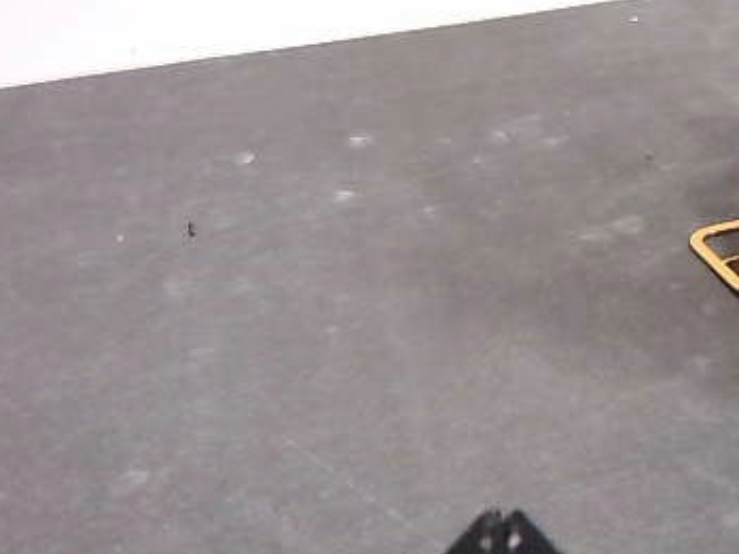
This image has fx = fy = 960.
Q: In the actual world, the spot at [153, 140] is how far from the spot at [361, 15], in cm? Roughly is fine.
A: The actual distance between the spot at [153, 140] and the spot at [361, 15] is close to 20 cm.
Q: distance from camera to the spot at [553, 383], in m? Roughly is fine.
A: The spot at [553, 383] has a depth from the camera of 0.34 m.
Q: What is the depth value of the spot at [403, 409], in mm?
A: The spot at [403, 409] is at a depth of 337 mm.
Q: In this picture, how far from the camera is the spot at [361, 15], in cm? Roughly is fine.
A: Seen from the camera, the spot at [361, 15] lies at a depth of 71 cm.
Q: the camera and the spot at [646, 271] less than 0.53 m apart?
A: Yep.
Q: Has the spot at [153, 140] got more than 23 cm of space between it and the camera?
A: Yep.
